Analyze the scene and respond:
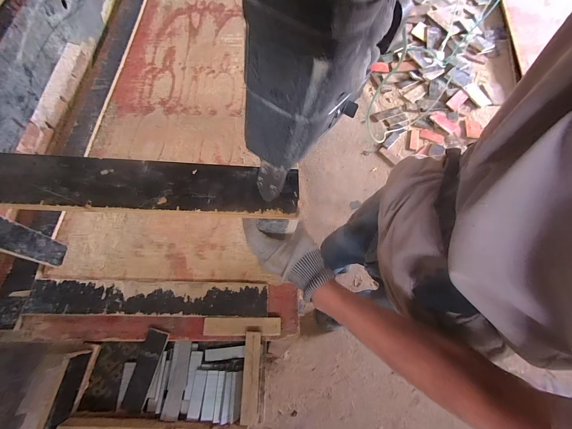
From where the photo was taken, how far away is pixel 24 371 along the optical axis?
725 mm

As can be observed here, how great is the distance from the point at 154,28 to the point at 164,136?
1.981ft

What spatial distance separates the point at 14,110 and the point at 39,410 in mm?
851

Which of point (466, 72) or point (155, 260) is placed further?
point (466, 72)

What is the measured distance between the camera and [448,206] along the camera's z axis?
1.183 ft

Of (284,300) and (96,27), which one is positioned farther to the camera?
(96,27)

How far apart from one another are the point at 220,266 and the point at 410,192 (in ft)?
1.69

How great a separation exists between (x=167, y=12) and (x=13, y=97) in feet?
3.14

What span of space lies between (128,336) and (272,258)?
1.598ft

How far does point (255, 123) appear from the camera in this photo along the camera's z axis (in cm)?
21.7

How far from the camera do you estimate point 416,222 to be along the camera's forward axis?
1.245ft

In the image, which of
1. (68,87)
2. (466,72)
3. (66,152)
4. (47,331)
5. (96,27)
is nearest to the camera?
(47,331)

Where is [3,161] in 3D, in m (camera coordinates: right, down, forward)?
(-0.392, -0.073, 0.355)

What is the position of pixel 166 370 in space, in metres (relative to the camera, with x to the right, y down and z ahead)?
(-0.282, 0.368, 0.606)

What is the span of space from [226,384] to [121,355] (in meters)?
0.27

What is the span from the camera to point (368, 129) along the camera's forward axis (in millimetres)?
1759

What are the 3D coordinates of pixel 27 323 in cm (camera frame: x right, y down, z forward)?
(-62.1, 26.2, 61.6)

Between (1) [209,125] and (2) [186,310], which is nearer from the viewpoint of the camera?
(2) [186,310]

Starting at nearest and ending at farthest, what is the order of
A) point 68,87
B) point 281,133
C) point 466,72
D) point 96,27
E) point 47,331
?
1. point 281,133
2. point 47,331
3. point 68,87
4. point 96,27
5. point 466,72

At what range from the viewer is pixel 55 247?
657mm

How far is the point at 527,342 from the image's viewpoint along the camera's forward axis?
25.2cm

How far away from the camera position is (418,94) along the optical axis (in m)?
1.95

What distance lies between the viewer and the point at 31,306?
24.36 inches
